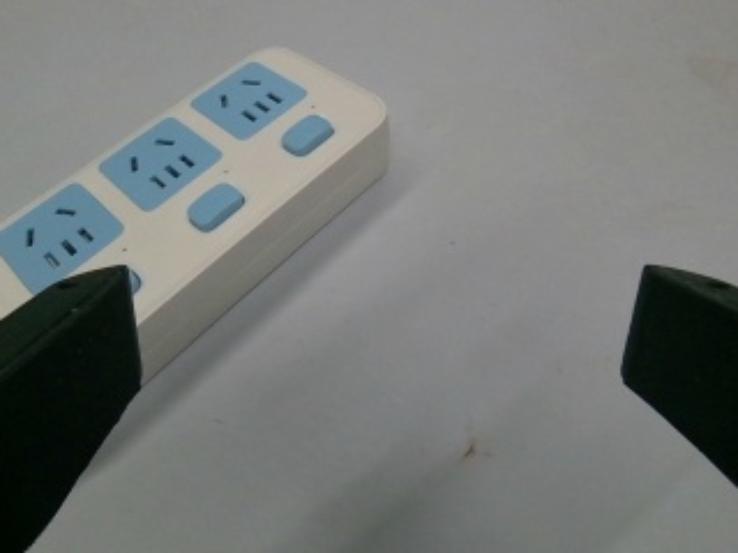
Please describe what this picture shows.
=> The picture shows a white power strip with blue sockets and blue switches resting on a pale surface, with the dark jaws of a gripper at the left and right edges.
Pixel (354,514) and pixel (397,178): which is further from the camera? Format: JSON
=> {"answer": "pixel (397,178)"}
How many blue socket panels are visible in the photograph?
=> Three blue socket panels are visible.
